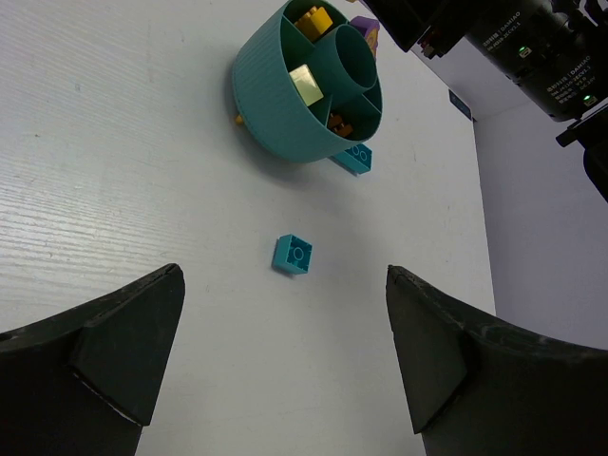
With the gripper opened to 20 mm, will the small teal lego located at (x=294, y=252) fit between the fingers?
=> nope
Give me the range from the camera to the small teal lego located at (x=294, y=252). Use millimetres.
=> approx. 391 mm
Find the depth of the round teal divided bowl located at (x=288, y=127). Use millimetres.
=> approx. 344 mm
